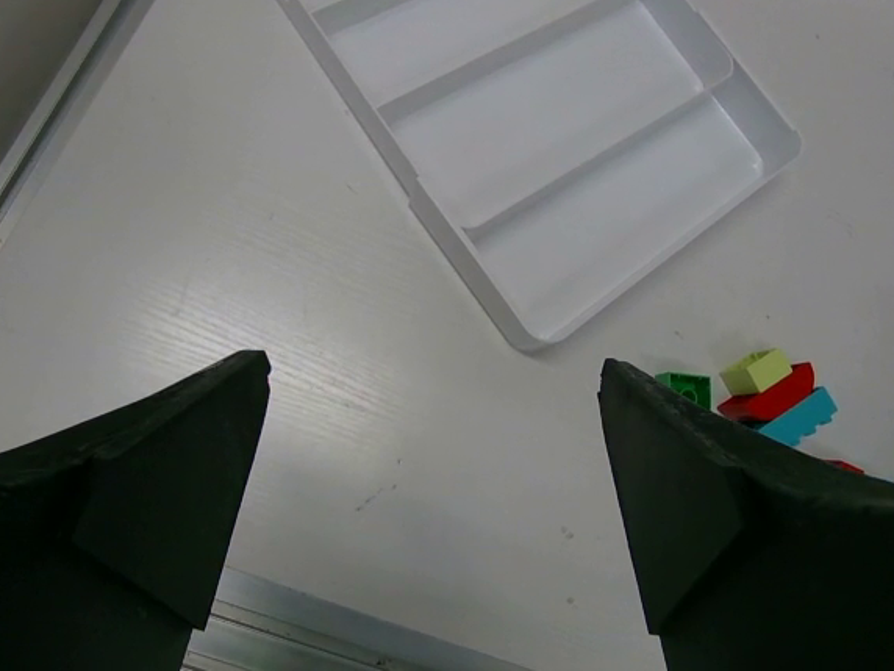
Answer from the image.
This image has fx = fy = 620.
Query: If the robot picked up the yellow-green brick seen at (761, 369), would it need to carry it left or right to reach the white tray seen at (565, 122)?
Result: left
Query: On the screen, to get to the white tray seen at (565, 122), which vertical direction does the yellow-green brick seen at (761, 369) need to take?
Result: up
